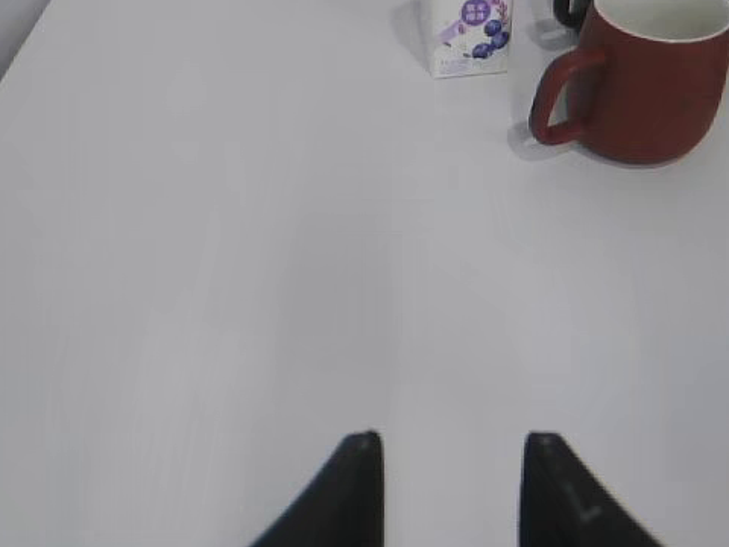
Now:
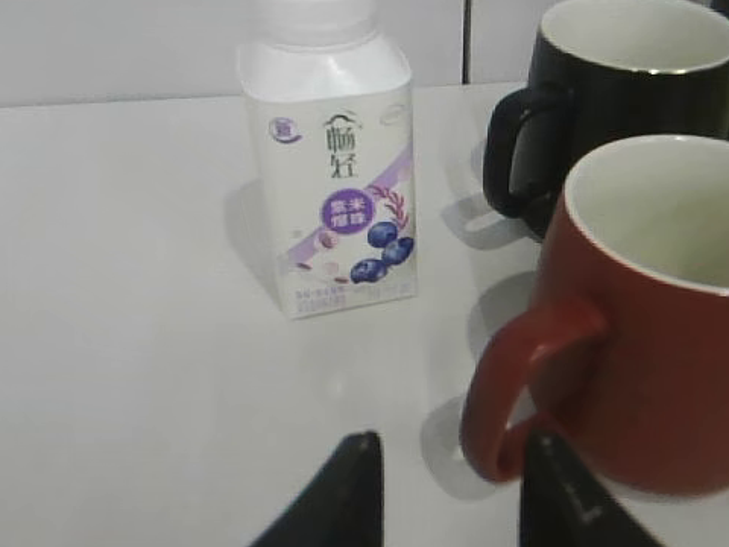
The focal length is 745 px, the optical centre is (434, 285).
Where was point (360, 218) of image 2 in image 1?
[482, 16]
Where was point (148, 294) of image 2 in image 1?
[352, 61]
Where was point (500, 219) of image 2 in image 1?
[563, 33]
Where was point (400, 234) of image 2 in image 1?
[502, 29]
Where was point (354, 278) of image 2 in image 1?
[474, 55]
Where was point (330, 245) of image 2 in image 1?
[463, 32]
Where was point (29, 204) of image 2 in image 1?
[272, 9]
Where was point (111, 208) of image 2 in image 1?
[322, 15]
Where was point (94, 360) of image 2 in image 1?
[330, 91]
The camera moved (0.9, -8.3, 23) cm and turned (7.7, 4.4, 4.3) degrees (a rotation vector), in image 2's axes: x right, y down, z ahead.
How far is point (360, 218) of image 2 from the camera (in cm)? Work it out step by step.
In image 1: (482, 16)
Lens distortion: small
Corrected for the turn = (482, 16) rotated by (-7.7, -4.4, -4.3) degrees = (408, 124)
Parallax in y = 124 - 218 = -94 px
Pixels from centre = 124 - 285 = -161 px
Depth = (focal length * move down - pixels from centre * move ahead) / parallax = (745 * (-8.3) - (-161) * 23) / (-94) = (-6183.5 - (-3703)) / (-94) = -2480.5 / (-94) = 26.4 cm
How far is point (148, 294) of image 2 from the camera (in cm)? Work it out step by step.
In image 1: (352, 61)
Lens distortion: small
Corrected for the turn = (352, 61) rotated by (-7.7, -4.4, -4.3) degrees = (284, 173)
Parallax in x = 284 - 148 = 136 px
Pixels from centre = 284 - 434 = -150 px
Depth = (focal length * move right - pixels from centre * move ahead) / parallax = (745 * 0.9 - (-150) * 23) / 136 = (670.5 - (-3450)) / 136 = 4120.5 / 136 = 30.3 cm
